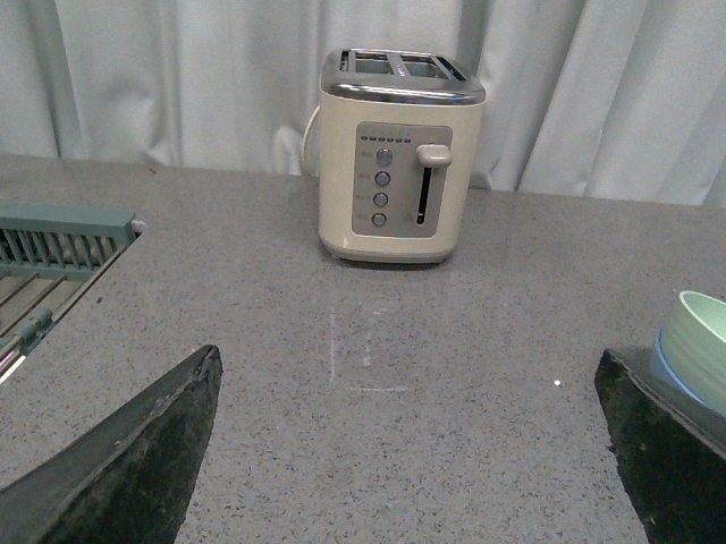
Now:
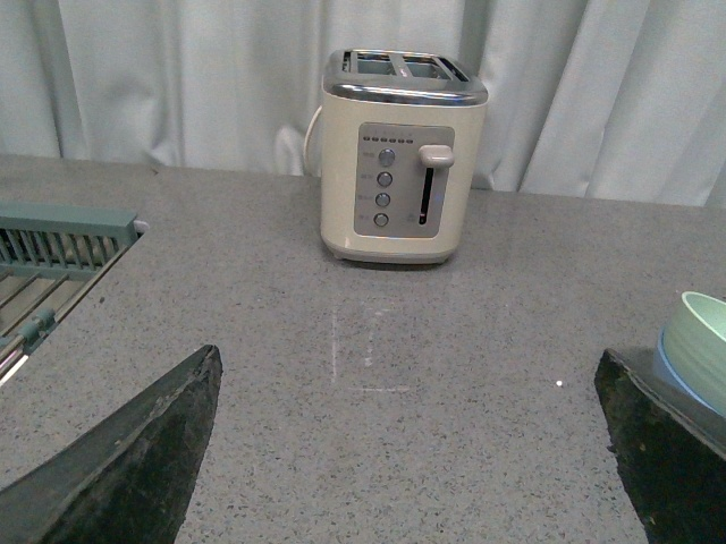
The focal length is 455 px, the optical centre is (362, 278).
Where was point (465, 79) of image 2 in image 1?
[463, 79]
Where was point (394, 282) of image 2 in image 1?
[392, 282]
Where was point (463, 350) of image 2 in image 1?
[461, 350]
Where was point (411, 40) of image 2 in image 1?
[409, 39]
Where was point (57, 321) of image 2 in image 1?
[54, 321]
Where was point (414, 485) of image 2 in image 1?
[412, 485]
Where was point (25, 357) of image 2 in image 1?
[22, 357]
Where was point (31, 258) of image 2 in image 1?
[28, 259]
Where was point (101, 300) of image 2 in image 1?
[99, 301]
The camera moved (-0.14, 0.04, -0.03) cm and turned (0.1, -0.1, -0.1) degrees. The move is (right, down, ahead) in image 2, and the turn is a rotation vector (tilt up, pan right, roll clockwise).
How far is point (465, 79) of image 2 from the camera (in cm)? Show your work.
Match in image 1: (463, 79)
Lens distortion: small
Without the rotation = (463, 79) rotated by (-0.1, 0.1, 0.1) degrees = (464, 80)
Parallax in x = 464 - 465 = -1 px, too small to triangulate
Estimated depth ≈ 45.0 cm
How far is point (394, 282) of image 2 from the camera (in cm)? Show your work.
Match in image 1: (392, 282)
Lens distortion: small
Without the rotation = (392, 282) rotated by (-0.1, 0.1, 0.1) degrees = (393, 283)
Parallax in x = 393 - 394 = -1 px, too small to triangulate
Estimated depth ≈ 47.3 cm
